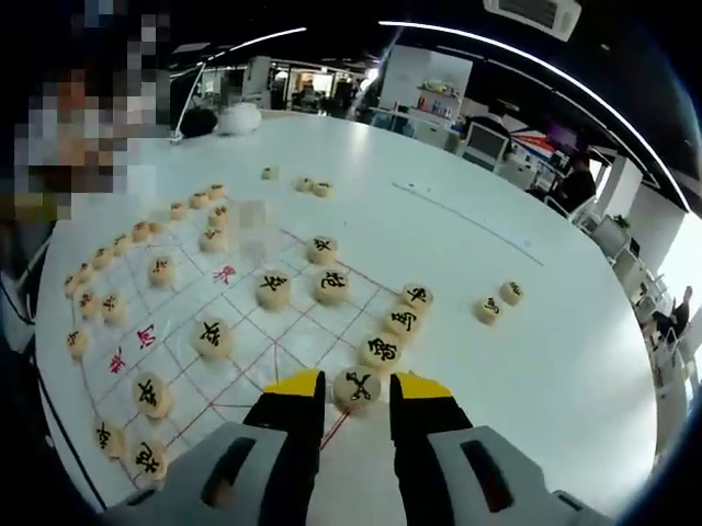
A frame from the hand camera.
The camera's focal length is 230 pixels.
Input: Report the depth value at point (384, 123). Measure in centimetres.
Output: 332.5 cm
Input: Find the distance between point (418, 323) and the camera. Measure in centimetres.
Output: 15.4 cm
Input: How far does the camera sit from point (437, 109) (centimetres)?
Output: 287.9 cm
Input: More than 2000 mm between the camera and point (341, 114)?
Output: Yes
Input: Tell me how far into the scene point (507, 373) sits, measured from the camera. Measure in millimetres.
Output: 141 mm
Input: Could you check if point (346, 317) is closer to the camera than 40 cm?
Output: Yes
